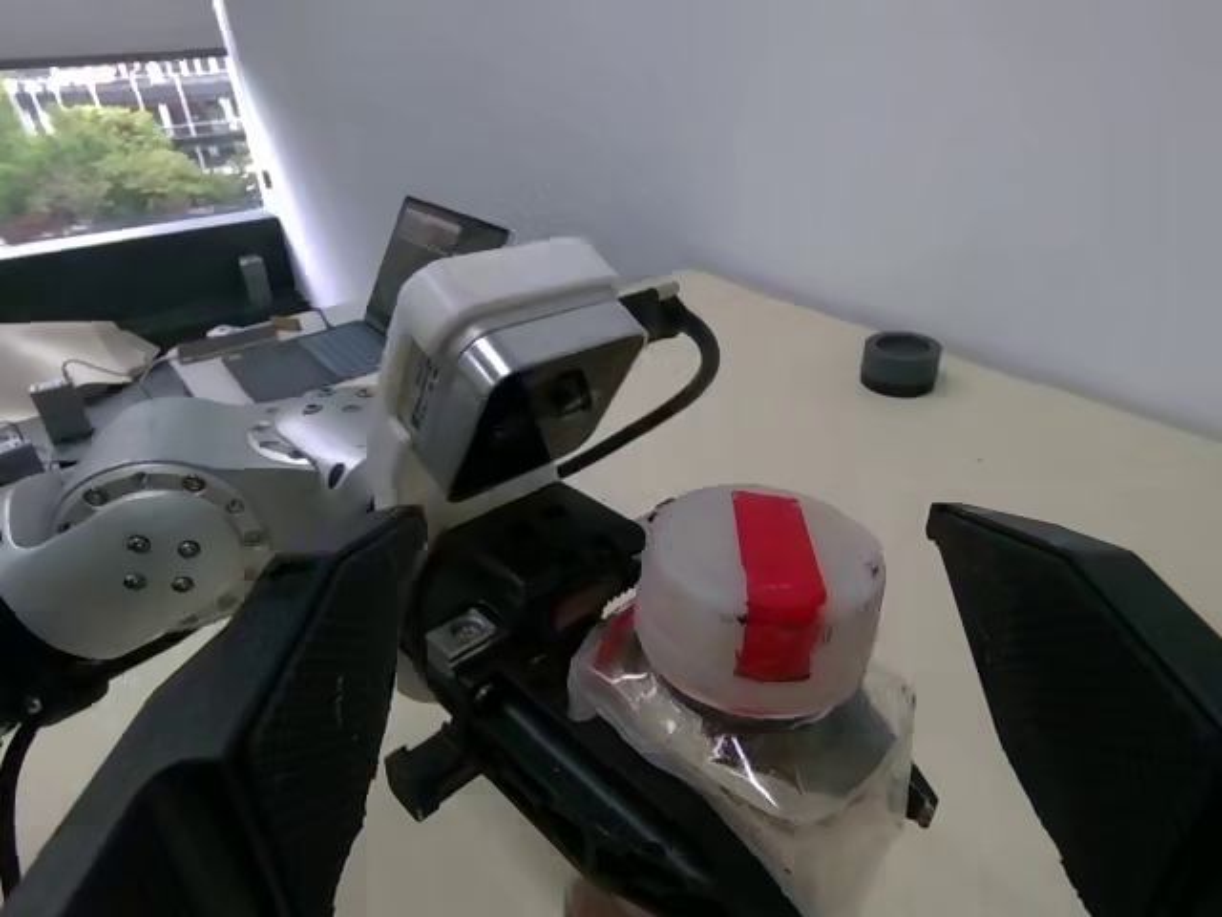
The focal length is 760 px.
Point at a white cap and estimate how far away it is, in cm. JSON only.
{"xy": [760, 581], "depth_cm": 9.8}
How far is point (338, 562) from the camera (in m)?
0.077
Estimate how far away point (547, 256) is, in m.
0.145
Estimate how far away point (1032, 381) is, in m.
0.620
